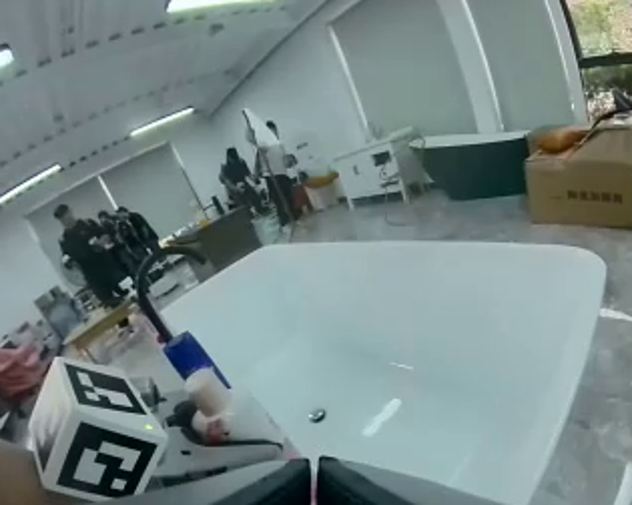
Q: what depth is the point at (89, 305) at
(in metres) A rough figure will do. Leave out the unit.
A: 4.4
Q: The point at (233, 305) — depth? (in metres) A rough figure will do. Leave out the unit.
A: 1.4
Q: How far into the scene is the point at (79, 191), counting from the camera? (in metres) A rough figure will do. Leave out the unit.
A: 4.7
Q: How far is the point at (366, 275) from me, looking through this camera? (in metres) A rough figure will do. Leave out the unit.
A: 1.1
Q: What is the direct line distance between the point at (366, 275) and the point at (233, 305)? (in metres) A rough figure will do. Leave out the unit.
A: 0.7
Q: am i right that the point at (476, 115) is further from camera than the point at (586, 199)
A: yes
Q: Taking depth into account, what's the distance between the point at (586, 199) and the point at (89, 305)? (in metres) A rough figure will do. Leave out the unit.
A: 6.4
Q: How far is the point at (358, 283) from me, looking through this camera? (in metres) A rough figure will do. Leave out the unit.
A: 1.1
